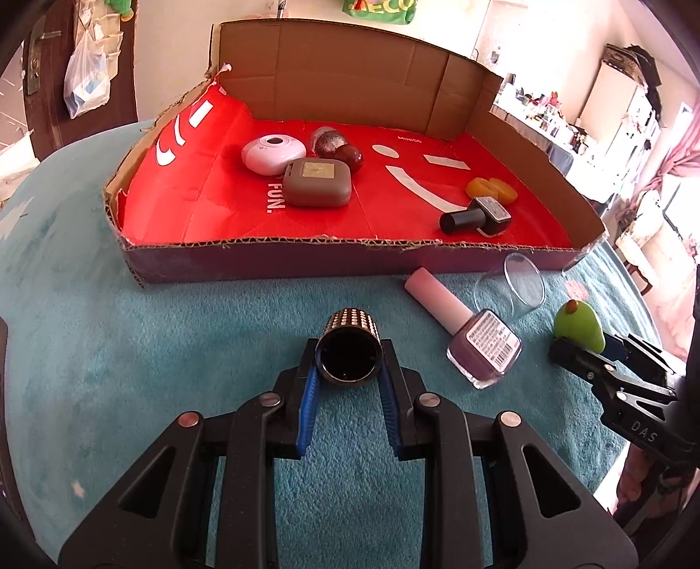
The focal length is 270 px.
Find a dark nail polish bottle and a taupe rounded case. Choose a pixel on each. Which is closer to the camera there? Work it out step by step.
Dark nail polish bottle: pixel (476, 216), depth ≈ 19.7 cm
Taupe rounded case: pixel (315, 181), depth ≈ 17.4 cm
Comparison: 17.4 < 19.7
Closer: taupe rounded case
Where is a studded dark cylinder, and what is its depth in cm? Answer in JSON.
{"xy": [350, 350], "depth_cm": 10.7}
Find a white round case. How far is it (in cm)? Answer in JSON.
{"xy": [274, 153], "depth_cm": 18.8}
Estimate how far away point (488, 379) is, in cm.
11.8
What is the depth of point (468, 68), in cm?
25.6
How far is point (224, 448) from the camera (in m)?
0.063
